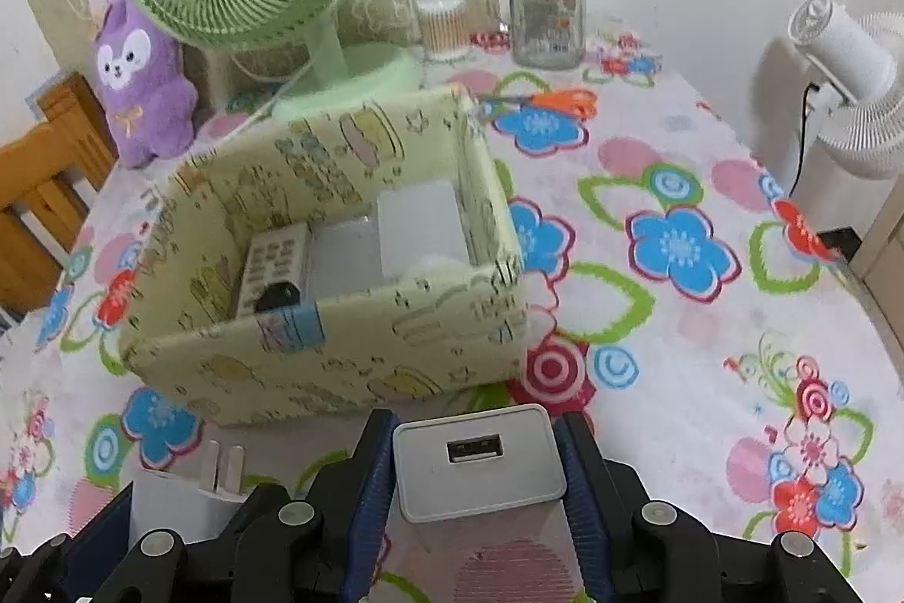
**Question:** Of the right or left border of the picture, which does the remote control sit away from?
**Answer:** Right

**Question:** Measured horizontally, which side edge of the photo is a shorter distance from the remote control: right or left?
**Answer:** Left

